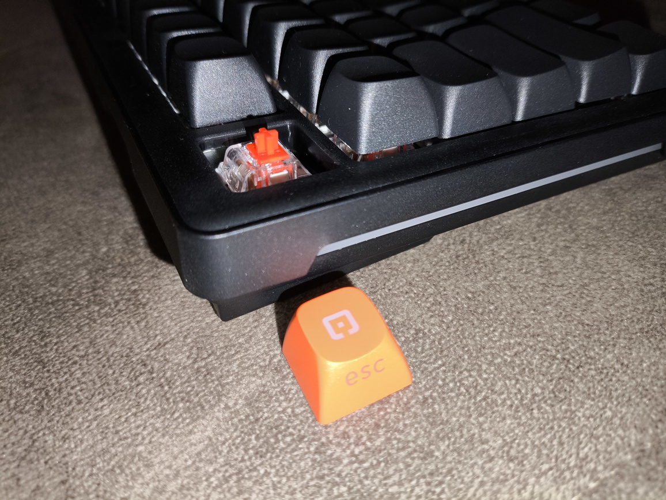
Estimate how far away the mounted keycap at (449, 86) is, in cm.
10.4
